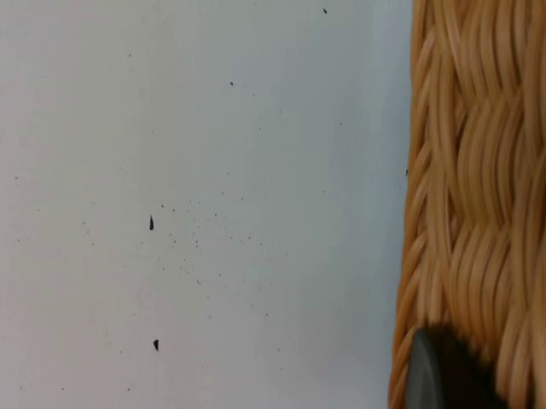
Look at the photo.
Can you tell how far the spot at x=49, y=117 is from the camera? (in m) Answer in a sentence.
From the viewpoint of this photo, the spot at x=49, y=117 is 0.208 metres away.
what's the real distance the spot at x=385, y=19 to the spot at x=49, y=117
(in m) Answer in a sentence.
As the crow flies, the spot at x=385, y=19 to the spot at x=49, y=117 is 0.189 metres.
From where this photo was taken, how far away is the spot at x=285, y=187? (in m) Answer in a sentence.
The distance between the lens and the spot at x=285, y=187 is 0.261 metres.
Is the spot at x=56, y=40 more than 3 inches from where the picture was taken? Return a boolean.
True
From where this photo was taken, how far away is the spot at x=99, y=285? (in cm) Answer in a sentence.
The spot at x=99, y=285 lies at roughly 22.1 centimetres from the camera.
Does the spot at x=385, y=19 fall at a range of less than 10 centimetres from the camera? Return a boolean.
False
